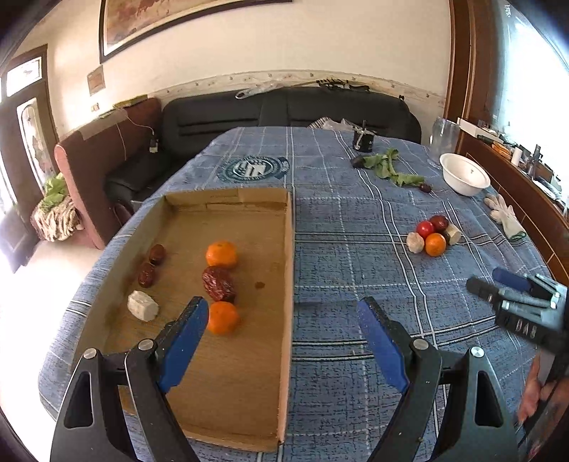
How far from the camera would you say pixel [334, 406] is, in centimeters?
14 cm
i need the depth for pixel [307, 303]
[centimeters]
22 cm
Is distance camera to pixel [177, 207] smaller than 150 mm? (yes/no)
no
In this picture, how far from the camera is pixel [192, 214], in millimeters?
325 mm
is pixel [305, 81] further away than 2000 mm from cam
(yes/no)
no
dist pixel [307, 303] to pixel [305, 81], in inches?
61 in
